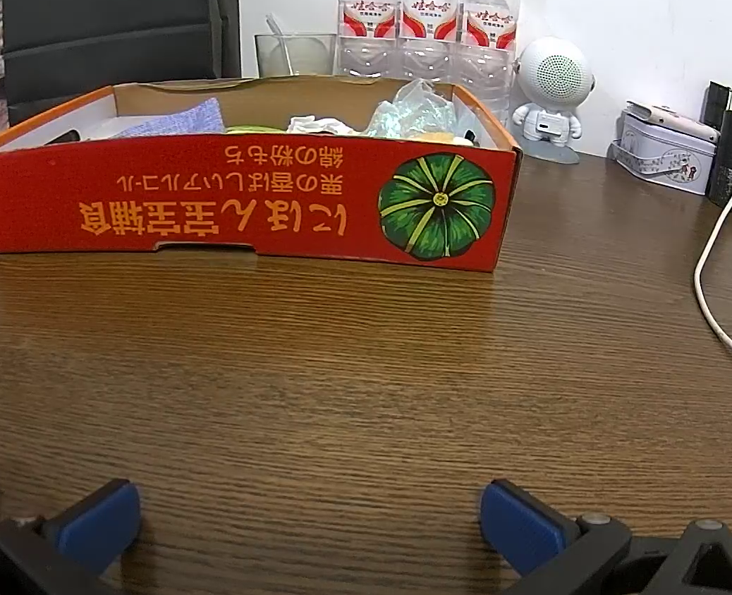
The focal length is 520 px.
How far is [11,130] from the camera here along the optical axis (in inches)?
11.64

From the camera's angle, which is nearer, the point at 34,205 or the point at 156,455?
the point at 156,455

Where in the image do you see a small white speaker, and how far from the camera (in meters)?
[554,94], 0.496 meters

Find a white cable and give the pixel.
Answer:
[704, 306]

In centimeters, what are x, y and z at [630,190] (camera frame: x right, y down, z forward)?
(26.4, -11.3, 47.1)

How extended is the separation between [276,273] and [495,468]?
0.15 m

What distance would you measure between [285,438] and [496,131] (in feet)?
0.70

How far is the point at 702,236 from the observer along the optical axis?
393 mm

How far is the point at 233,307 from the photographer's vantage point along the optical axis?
0.791ft

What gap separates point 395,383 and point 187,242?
0.15 metres

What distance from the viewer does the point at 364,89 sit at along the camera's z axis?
44.0 cm

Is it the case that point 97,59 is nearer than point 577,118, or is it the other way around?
point 97,59

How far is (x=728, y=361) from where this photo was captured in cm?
23.6

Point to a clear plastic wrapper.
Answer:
(413, 112)

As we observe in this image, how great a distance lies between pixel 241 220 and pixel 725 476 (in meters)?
0.26

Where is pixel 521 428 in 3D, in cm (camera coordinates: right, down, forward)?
(5.9, 4.7, 18.5)

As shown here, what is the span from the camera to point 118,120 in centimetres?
41.4

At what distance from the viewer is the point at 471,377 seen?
0.21 m

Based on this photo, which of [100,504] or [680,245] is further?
[680,245]

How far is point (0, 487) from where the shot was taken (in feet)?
0.46
